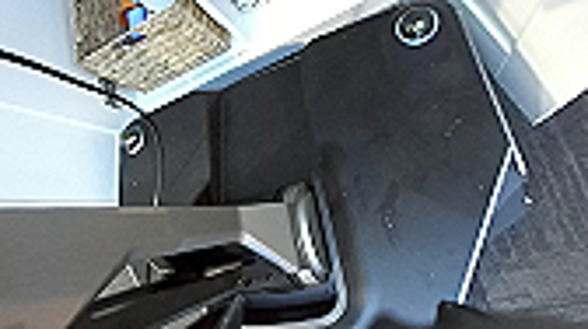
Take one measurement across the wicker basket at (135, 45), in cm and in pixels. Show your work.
Actual span ~ 37.1 cm
Edges: (78, 45), (229, 45)
Span in pixels = 229 - 78 = 151 px
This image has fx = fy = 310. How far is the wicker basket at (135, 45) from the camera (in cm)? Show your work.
Depth = focal length * actual span / span in pixels = 310 * 37.1 / 151 = 76.2 cm
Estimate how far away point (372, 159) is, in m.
0.414
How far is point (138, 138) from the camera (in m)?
0.612
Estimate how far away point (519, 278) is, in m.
0.574
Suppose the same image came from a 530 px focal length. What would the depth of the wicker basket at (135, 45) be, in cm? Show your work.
Depth = focal length * actual span / span in pixels = 530 * 37.1 / 151 = 130.2 cm
